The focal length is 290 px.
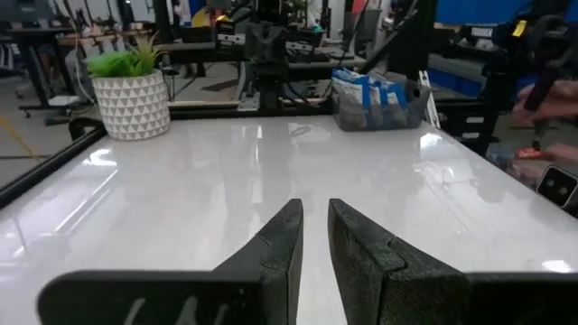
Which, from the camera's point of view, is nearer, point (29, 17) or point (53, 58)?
point (29, 17)

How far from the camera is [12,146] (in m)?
2.815

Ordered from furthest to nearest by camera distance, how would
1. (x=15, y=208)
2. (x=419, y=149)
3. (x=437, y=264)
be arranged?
(x=419, y=149), (x=15, y=208), (x=437, y=264)

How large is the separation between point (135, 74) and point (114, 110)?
0.082m

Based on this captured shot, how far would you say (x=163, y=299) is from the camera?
3.5 centimetres

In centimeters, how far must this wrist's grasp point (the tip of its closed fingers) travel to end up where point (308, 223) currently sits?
24.9

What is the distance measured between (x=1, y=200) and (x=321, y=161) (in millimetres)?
461

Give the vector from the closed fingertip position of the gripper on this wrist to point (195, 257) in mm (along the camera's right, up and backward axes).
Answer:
(-110, -78, -195)

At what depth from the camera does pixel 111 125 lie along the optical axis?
592 millimetres

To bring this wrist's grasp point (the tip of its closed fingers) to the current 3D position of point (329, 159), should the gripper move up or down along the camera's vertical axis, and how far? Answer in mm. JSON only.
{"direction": "up", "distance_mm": 29}

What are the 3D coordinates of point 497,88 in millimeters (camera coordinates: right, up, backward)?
(545, 202, -765)

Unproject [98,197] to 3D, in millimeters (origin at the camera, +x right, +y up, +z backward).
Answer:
(-275, -46, -414)

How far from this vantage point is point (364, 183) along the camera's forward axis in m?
0.435

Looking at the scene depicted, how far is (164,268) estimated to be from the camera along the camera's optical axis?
0.291m

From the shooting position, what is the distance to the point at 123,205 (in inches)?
15.53

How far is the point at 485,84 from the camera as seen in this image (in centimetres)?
79.9

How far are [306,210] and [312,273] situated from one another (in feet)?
0.342

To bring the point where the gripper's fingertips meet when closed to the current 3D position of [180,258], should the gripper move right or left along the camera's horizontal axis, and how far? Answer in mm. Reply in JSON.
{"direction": "left", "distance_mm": 126}

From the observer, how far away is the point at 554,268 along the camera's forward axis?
0.280 meters

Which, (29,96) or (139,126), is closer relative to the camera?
(139,126)

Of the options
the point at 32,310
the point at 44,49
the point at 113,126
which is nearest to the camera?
the point at 32,310

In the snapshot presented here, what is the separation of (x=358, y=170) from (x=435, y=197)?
0.123 m

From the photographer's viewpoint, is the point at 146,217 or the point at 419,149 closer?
the point at 146,217

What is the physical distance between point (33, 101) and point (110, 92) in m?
4.728

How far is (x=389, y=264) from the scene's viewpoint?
6.1 centimetres

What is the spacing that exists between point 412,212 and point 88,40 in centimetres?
521.0

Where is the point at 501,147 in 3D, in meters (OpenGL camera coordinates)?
(1.862, 0.156, -2.561)
